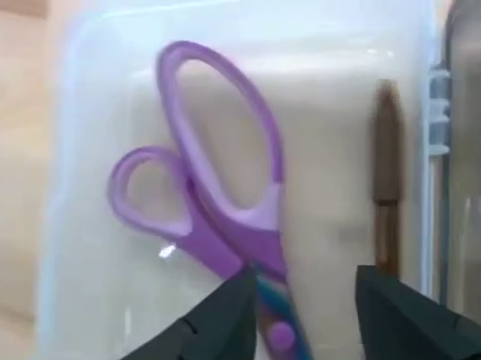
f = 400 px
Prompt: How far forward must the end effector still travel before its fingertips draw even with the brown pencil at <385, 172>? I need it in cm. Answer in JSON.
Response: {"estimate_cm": 6.0}

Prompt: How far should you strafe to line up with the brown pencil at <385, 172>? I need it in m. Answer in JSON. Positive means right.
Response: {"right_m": 0.033}

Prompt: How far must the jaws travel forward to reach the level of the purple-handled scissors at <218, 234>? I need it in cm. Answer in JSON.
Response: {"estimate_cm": 5.9}

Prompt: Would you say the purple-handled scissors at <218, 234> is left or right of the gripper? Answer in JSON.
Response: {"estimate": "left"}

